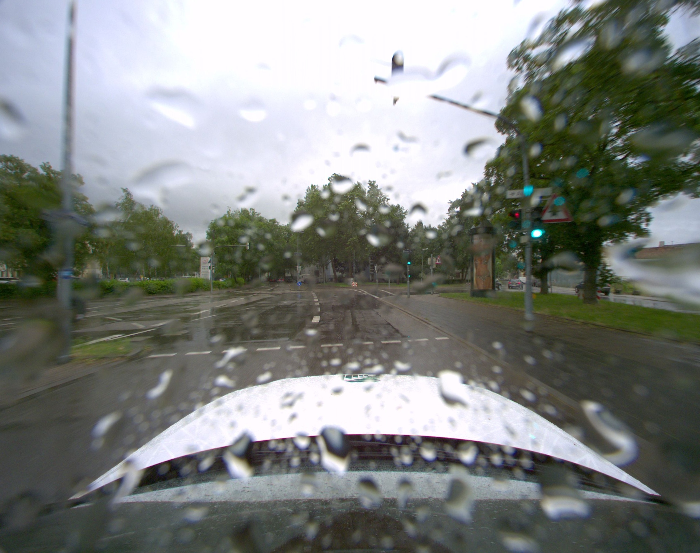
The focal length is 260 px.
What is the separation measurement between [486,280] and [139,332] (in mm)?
16751

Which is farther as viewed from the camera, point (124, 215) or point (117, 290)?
point (124, 215)

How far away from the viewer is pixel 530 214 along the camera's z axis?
61.2 feet

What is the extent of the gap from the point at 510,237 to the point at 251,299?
69.1 ft

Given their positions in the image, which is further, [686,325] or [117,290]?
[117,290]

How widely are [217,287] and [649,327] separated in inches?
1573

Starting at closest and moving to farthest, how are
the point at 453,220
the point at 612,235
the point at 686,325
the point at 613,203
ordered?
the point at 686,325, the point at 613,203, the point at 612,235, the point at 453,220

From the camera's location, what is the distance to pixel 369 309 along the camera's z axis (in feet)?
40.5

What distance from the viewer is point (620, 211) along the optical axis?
33.8 ft

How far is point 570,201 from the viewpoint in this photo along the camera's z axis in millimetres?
11207

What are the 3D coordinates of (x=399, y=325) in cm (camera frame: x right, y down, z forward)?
(141, 158, 830)

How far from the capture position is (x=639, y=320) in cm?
737

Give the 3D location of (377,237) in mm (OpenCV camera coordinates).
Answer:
(4445, -7218, 51186)

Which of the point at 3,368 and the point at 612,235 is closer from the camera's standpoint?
the point at 3,368

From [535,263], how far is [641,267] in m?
78.7

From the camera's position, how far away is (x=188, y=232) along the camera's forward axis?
5852 centimetres

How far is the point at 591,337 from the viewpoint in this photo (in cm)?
593

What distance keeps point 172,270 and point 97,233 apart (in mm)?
40918

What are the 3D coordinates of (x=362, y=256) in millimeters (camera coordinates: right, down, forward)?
(1240, -3144, 44516)

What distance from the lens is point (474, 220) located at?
14.9 meters

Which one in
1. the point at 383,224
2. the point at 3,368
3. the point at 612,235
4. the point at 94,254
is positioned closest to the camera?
the point at 3,368

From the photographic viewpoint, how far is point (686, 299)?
19825 millimetres

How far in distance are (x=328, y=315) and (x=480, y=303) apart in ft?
25.8
